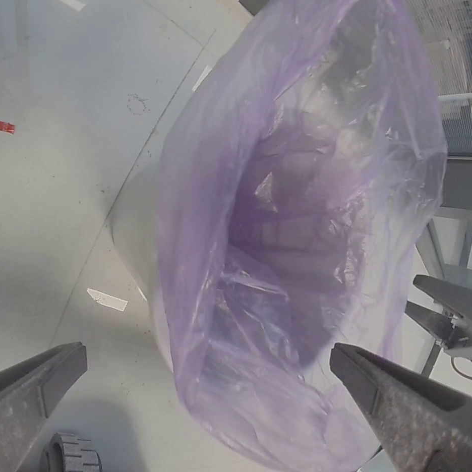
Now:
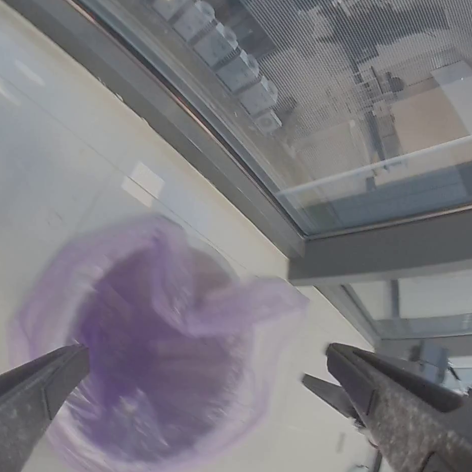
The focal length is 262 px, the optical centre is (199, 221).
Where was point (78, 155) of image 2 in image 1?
[158, 34]
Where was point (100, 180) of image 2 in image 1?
[185, 63]
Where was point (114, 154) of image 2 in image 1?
[199, 35]
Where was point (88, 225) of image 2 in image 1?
[172, 113]
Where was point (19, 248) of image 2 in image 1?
[93, 138]
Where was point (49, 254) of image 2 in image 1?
[128, 145]
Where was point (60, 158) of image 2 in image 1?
[138, 37]
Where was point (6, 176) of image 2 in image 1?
[76, 58]
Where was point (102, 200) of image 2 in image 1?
[187, 86]
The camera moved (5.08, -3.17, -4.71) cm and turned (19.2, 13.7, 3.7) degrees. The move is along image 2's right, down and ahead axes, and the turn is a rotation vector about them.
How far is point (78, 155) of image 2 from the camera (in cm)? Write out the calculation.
Match in image 1: (158, 34)
Lens distortion: too large to triangulate
Depth by eye: about 42.4 cm
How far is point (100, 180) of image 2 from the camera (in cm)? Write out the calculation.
Match in image 1: (185, 63)
Lens distortion: too large to triangulate
Depth by eye: about 44.7 cm
